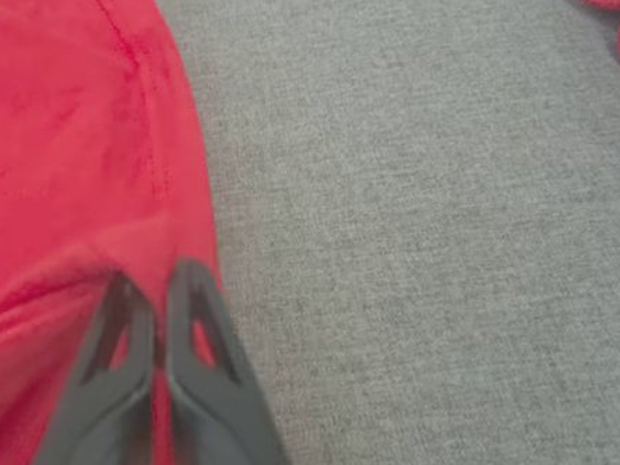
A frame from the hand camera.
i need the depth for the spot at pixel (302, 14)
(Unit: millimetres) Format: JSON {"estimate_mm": 255}
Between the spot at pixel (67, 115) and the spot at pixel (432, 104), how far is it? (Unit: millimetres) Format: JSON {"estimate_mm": 117}
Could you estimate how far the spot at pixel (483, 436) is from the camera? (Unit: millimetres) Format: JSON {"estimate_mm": 167}
